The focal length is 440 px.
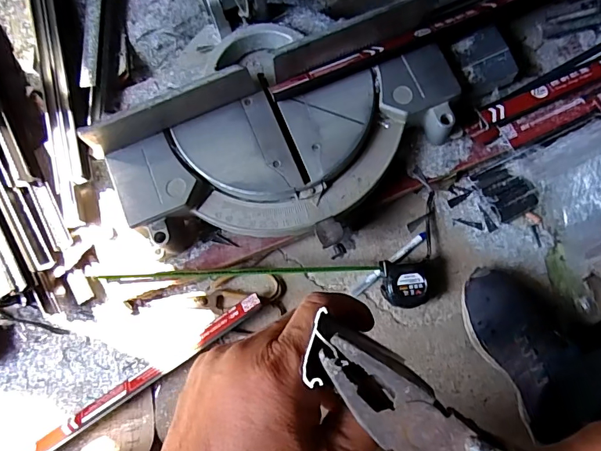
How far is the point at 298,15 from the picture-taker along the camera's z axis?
0.629 meters

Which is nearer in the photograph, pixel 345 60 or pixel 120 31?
pixel 345 60

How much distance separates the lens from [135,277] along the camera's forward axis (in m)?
0.633

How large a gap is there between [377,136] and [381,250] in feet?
0.571

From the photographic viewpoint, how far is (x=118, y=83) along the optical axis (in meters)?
0.699

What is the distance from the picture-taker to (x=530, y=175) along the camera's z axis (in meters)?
0.562

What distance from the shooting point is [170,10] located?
0.704 m

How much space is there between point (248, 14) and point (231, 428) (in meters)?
0.554

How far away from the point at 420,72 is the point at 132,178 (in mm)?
411

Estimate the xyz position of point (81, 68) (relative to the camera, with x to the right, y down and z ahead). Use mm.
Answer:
(-336, -241, 680)

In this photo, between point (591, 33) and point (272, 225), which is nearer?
point (272, 225)

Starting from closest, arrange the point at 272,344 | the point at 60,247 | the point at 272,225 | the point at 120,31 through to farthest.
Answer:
the point at 272,344, the point at 272,225, the point at 60,247, the point at 120,31

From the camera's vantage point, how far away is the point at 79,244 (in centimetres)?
65.0

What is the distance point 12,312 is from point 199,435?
1.941 ft

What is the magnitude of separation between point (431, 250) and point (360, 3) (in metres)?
0.416

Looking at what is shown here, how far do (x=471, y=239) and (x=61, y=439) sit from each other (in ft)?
2.121

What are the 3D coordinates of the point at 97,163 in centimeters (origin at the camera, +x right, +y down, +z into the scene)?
(-30.8, -9.4, 67.4)

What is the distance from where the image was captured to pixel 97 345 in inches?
25.70

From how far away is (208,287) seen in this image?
65.9 centimetres

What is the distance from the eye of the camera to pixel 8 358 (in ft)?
2.140

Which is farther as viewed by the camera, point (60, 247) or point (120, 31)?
point (120, 31)

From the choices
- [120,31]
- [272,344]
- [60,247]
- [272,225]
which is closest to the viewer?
[272,344]

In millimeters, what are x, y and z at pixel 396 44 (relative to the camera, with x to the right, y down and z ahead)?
(129, -244, 595)
